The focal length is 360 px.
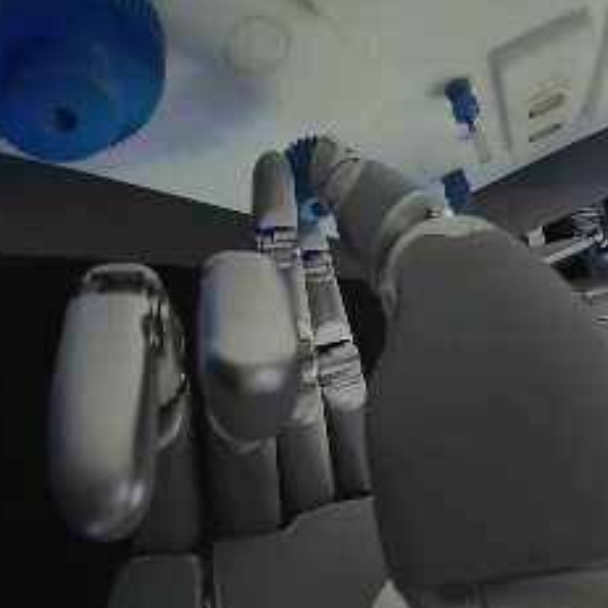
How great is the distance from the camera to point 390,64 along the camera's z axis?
131 millimetres

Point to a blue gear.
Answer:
[64,51]

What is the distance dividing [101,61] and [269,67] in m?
0.062

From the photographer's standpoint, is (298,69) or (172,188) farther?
(172,188)

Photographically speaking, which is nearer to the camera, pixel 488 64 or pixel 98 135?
pixel 98 135

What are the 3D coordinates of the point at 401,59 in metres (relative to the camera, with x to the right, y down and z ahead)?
(0.037, -0.082, 0.129)

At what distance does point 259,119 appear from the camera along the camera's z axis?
0.483 ft

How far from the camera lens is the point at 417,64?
0.134 m

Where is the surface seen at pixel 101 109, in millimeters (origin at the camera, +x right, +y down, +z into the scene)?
(-58, -41, 87)

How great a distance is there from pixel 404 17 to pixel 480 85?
71 millimetres

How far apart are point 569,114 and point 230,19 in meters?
0.209

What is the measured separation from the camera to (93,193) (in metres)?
0.161

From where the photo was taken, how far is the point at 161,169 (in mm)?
160

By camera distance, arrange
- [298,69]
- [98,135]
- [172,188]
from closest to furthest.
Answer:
[98,135] < [298,69] < [172,188]

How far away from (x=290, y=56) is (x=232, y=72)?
0.021 meters

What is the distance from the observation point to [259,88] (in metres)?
0.130

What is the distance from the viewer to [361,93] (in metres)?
0.146

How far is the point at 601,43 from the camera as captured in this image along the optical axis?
12.0 centimetres
